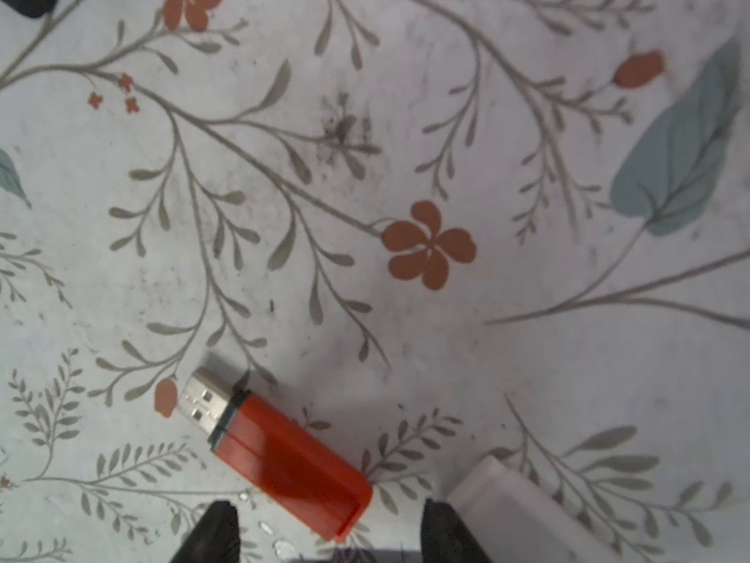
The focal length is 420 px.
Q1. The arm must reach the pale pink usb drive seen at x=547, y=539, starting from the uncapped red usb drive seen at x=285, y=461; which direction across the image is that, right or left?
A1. Right.

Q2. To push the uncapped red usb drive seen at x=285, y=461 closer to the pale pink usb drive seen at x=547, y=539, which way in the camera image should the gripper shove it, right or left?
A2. Right.

